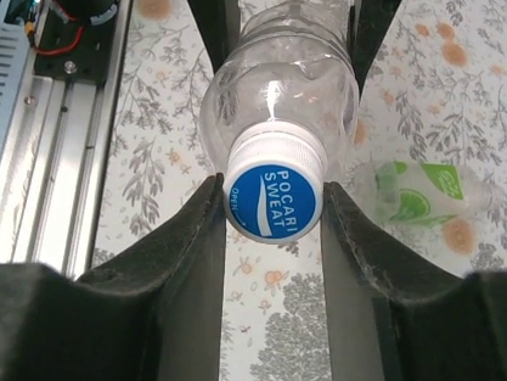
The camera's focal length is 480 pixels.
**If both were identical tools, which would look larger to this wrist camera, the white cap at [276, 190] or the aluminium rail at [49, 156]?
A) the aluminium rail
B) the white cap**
B

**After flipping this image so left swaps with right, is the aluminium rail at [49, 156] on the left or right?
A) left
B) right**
B

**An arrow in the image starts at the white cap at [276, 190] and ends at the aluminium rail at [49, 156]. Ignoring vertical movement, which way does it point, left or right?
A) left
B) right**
A

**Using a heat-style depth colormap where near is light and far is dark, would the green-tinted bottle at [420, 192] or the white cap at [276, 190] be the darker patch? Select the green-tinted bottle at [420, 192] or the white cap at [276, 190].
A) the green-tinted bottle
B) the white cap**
A

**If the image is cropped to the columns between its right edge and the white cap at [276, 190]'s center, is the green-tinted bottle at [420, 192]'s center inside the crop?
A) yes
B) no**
A

